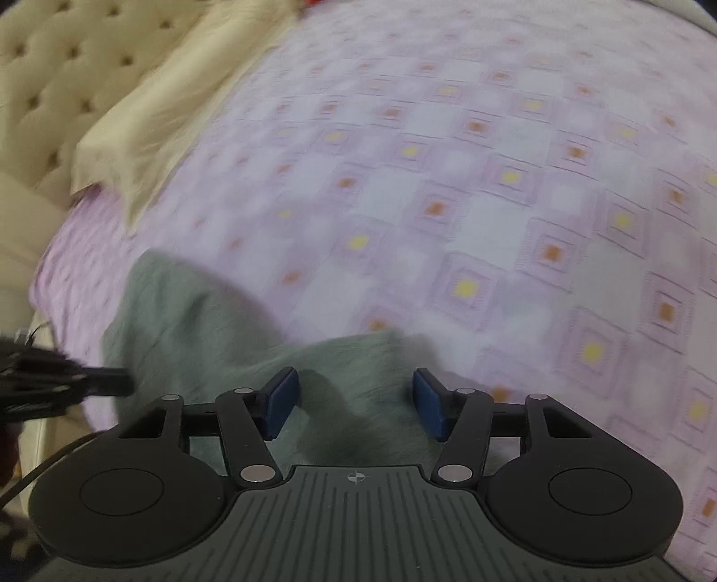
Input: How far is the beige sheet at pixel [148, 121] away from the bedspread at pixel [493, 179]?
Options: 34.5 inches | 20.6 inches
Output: 20.6 inches
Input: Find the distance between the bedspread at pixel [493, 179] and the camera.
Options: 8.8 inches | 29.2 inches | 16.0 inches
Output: 8.8 inches
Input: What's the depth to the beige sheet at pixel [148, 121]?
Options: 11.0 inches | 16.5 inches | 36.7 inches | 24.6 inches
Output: 16.5 inches
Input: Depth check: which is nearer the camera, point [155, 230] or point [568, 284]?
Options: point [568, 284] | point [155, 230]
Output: point [568, 284]
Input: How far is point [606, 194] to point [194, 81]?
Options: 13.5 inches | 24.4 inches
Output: 24.4 inches
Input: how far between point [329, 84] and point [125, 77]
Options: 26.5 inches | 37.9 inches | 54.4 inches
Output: 26.5 inches
